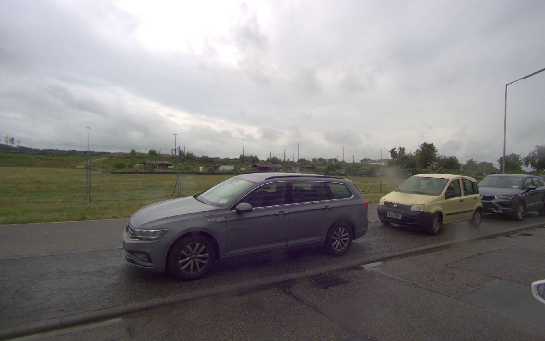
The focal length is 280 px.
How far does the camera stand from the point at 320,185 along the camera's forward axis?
5351 millimetres

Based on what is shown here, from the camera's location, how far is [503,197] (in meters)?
9.89

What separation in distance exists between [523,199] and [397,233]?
6.97 meters

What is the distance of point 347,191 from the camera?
18.6 ft

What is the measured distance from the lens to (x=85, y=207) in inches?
343

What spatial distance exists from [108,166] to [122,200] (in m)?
56.1

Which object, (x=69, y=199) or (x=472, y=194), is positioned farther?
(x=69, y=199)

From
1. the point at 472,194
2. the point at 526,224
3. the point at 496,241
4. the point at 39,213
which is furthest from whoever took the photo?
the point at 526,224

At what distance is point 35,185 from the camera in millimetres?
14801

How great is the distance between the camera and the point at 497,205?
9857 millimetres

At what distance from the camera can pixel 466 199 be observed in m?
8.13

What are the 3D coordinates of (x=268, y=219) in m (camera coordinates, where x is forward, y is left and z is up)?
(4.59, 0.10, -0.73)

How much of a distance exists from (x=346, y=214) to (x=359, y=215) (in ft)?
1.45

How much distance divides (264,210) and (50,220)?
5.93m

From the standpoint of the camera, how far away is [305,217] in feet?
16.1

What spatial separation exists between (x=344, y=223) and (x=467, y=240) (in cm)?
384

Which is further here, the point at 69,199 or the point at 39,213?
the point at 69,199

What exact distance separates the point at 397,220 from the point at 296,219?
3.80m

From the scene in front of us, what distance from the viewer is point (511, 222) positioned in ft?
31.2

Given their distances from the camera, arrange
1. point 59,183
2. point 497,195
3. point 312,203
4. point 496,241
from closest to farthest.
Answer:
point 312,203
point 496,241
point 497,195
point 59,183

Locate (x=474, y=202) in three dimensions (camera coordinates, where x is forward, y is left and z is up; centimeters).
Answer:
(840, -601, -87)

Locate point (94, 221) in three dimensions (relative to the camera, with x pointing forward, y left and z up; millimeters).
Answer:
(7100, 4576, -1189)
